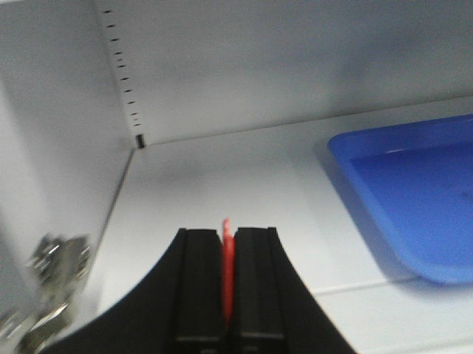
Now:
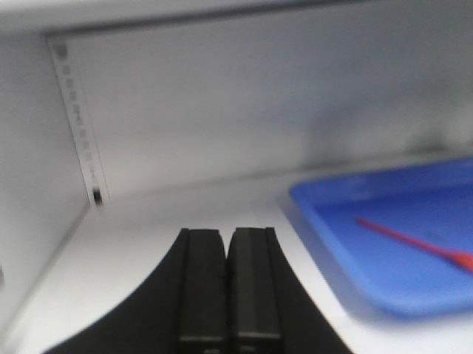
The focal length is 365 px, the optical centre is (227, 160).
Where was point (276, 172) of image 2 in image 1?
[312, 117]
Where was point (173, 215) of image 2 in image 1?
[213, 164]
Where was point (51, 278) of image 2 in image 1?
[111, 224]
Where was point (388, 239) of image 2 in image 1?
[425, 198]
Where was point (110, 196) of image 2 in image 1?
[151, 140]
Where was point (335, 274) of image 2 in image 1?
[373, 233]
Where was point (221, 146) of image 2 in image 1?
[258, 92]
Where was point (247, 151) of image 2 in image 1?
[284, 97]
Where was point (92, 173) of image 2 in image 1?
[134, 119]
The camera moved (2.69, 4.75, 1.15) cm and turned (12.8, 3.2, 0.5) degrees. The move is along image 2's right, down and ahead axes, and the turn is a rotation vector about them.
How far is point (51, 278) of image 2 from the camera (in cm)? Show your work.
Same point in image 1: (111, 224)
Lens distortion: small
Without the rotation = (111, 224) rotated by (-12.8, -3.2, -0.5) degrees = (80, 317)
Disparity in y = 317 - 278 = 39 px
Pixels from centre = 317 - 160 = 157 px
Depth = (focal length · move down - pixels from centre · move ahead) / disparity = (365 · 4.75 - 157 · 1.15) / 39 = (1733.75 - 180.55) / 39 = 1553.2 / 39 = 39.8 cm
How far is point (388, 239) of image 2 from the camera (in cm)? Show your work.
Same point in image 1: (425, 198)
Lens distortion: small
Without the rotation = (425, 198) rotated by (-12.8, -3.2, -0.5) degrees = (409, 280)
Disparity in y = 280 - 239 = 41 px
Pixels from centre = 280 - 160 = 120 px
Depth = (focal length · move down - pixels from centre · move ahead) / disparity = (365 · 4.75 - 120 · 1.15) / 41 = (1733.75 - 138) / 41 = 1595.75 / 41 = 38.9 cm
